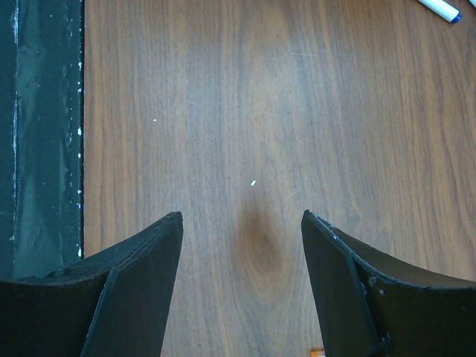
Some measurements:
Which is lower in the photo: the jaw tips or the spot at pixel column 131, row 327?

the spot at pixel column 131, row 327

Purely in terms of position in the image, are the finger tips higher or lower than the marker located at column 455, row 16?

lower

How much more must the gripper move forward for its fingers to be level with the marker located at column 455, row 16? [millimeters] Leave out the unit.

208

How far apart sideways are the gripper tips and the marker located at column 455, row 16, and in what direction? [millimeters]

197 to the right

